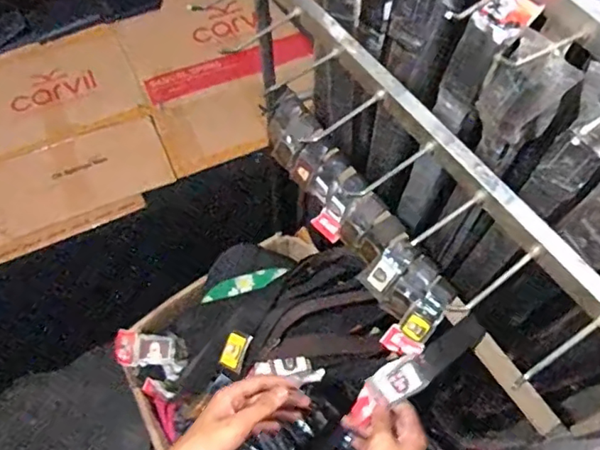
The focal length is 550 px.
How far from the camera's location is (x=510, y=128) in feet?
1.691

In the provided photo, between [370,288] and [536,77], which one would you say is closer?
[536,77]

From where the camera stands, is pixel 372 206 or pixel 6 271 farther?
pixel 6 271

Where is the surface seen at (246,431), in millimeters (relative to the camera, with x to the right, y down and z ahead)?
(-50, 194, 513)

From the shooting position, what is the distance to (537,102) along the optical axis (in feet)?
1.546

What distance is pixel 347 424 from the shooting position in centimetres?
61.8

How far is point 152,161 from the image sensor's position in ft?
3.521

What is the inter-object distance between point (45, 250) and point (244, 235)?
38.3cm

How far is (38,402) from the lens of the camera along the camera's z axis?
1250mm

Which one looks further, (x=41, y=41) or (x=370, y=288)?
(x=41, y=41)

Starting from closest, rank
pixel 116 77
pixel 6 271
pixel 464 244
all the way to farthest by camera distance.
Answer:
1. pixel 464 244
2. pixel 6 271
3. pixel 116 77

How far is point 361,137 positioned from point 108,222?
0.534 metres

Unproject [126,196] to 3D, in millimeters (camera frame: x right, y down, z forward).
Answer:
(-330, -53, 1048)

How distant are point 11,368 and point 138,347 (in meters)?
0.502

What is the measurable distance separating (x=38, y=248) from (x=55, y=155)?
192mm

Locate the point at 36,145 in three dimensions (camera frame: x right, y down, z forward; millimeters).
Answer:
(-521, -157, 1091)

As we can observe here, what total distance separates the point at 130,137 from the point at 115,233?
195mm

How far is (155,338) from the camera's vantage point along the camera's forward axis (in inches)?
33.87

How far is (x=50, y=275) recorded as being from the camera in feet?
3.531

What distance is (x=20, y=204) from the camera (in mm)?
1038

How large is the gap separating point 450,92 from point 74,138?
2.618ft

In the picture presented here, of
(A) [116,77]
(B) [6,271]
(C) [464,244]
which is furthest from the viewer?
(A) [116,77]

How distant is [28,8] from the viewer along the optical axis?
1.111 m
